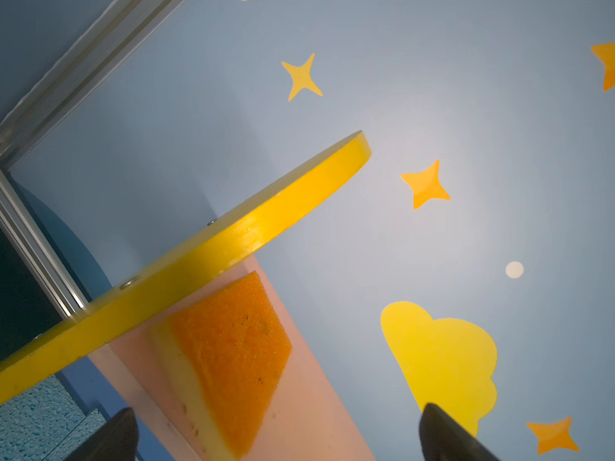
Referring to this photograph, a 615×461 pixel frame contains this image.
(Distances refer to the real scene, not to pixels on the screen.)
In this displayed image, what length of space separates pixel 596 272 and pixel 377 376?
0.303m

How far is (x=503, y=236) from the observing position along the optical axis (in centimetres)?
38.8

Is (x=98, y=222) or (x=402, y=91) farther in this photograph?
(x=98, y=222)

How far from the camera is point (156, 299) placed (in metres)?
0.093

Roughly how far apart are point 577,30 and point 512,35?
6.0 cm

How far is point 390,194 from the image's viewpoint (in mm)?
390

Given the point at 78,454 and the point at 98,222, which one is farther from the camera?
the point at 98,222

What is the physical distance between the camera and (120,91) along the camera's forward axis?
1.285ft

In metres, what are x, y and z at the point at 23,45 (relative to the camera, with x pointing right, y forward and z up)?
(-0.346, 0.326, 0.211)

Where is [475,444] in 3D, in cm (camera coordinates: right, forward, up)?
(4.4, 7.5, -5.3)

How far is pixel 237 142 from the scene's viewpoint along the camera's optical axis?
15.51 inches

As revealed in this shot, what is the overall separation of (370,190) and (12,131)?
0.516 meters

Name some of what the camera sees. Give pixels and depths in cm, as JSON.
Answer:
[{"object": "orange sponge", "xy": [231, 360], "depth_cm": 13.7}]

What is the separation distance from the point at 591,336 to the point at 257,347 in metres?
0.470

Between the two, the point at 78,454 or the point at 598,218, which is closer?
the point at 78,454

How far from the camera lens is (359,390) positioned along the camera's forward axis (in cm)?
43.7

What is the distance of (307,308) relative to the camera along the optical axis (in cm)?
42.2

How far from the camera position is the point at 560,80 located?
35.9cm
